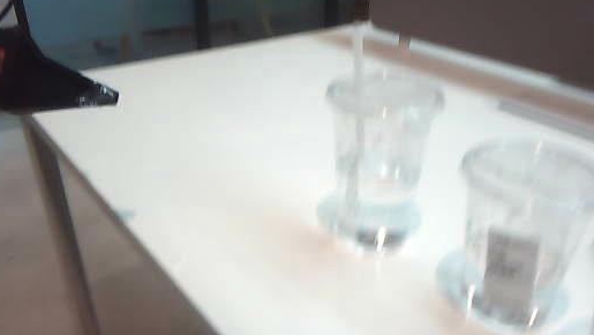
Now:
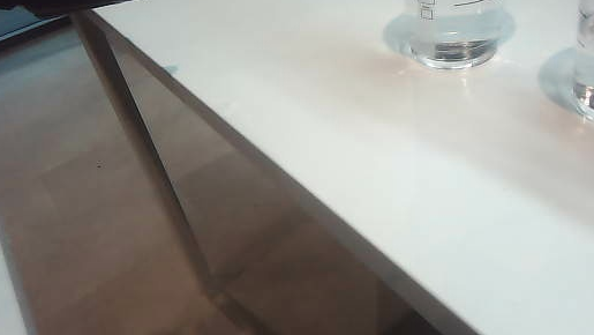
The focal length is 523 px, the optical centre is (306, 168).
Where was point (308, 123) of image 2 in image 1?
[245, 287]
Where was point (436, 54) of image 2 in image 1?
[357, 236]
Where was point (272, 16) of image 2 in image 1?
[222, 173]
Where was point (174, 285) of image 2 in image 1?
out of view
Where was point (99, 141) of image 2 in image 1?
[16, 231]
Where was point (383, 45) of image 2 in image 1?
[315, 220]
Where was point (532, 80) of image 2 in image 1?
[430, 272]
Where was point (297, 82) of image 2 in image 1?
[238, 244]
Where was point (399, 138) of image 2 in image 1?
[320, 313]
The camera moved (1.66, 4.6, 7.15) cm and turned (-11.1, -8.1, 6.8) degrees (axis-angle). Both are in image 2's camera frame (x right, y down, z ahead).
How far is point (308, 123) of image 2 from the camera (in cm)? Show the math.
Match in image 1: (245, 287)
Lens distortion: small
With the camera's turn undone = (245, 287) rotated by (11.1, 8.1, -6.8) degrees = (328, 185)
Parallax in y = 185 - 123 = 62 px
Pixels from centre = 185 - 168 = 17 px
Depth = (focal length * move down - pixels from centre * move ahead) / parallax = (523 * 4.6 - 17 * 7.15) / 62 = (2405.8 - 121.55) / 62 = 2284.25 / 62 = 36.8 cm
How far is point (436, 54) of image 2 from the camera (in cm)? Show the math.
Match in image 1: (357, 236)
Lens distortion: small
With the camera's turn undone = (357, 236) rotated by (11.1, 8.1, -6.8) degrees = (435, 124)
Parallax in y = 124 - 54 = 70 px
Pixels from centre = 124 - 168 = -44 px
Depth = (focal length * move down - pixels from centre * move ahead) / parallax = (523 * 4.6 - (-44) * 7.15) / 70 = (2405.8 - (-314.6)) / 70 = 2720.4 / 70 = 38.9 cm
